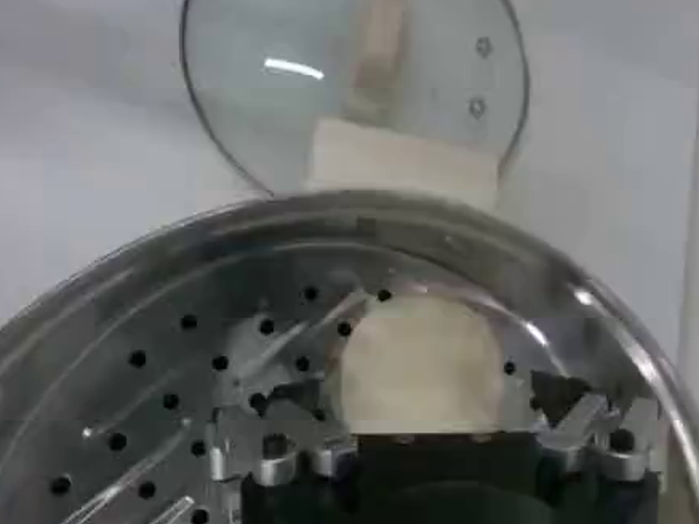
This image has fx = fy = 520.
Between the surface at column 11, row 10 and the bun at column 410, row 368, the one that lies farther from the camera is the surface at column 11, row 10.
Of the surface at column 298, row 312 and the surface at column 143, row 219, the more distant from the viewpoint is the surface at column 143, row 219.
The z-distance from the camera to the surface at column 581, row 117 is 46 cm.
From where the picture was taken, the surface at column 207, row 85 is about 40 cm away.
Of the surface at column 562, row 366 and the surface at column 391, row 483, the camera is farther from the surface at column 562, row 366.
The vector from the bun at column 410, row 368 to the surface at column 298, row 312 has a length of 7 cm.
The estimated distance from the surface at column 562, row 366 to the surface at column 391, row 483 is 13 cm.
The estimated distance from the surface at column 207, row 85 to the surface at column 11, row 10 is 14 cm.
